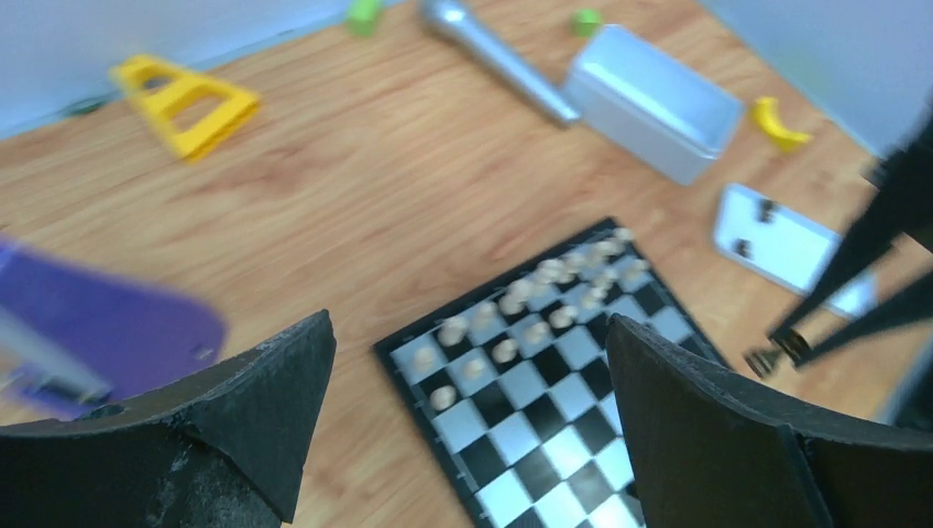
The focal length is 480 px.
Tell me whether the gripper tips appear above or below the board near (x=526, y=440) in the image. above
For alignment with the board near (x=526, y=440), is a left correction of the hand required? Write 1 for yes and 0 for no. 0
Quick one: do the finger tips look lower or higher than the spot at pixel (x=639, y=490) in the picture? higher
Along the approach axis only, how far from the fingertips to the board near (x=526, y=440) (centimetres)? 5 centimetres
